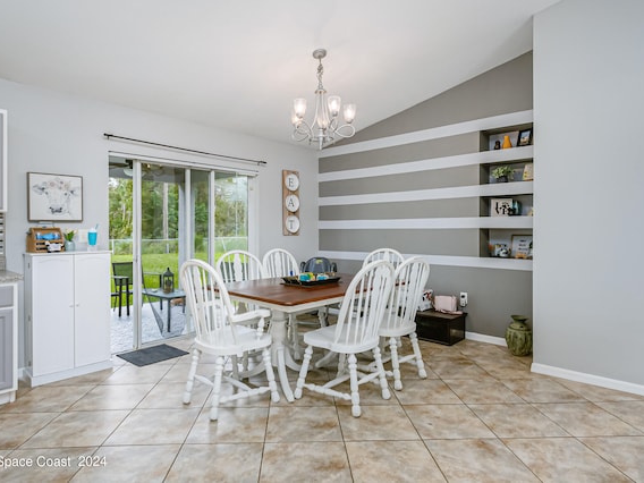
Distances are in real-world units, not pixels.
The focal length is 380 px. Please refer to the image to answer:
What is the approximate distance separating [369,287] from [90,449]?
1832mm

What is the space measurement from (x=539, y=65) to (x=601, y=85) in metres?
0.52

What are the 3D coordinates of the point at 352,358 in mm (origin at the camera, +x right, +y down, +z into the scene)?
(193, 762, 2497)

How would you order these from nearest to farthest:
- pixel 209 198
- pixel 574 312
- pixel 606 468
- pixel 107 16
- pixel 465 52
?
pixel 606 468
pixel 107 16
pixel 574 312
pixel 465 52
pixel 209 198

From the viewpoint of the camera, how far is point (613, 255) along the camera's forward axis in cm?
297

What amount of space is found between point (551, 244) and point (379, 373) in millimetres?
1849

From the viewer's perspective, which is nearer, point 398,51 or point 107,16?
point 107,16

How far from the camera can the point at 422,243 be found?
4691mm

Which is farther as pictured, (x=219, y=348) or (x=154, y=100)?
(x=154, y=100)

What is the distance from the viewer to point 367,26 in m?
3.14

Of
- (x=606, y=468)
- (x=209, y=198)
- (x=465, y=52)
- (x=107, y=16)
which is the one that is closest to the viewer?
(x=606, y=468)

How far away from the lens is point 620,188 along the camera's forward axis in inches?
116

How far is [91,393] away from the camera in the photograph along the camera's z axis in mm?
2798

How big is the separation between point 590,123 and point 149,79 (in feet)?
12.1

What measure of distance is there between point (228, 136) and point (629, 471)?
4.48 metres

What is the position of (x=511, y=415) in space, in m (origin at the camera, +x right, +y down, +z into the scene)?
(1.23, 1.13, 2.52)

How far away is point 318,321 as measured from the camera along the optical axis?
16.3 feet

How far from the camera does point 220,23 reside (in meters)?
2.83

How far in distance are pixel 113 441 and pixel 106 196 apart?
2.28m

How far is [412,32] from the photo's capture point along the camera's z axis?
330 cm

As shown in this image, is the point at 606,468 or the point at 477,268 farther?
the point at 477,268

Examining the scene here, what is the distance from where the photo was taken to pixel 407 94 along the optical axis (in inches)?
175

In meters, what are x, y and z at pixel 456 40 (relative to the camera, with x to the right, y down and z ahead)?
(1.22, -1.83, 3.53)
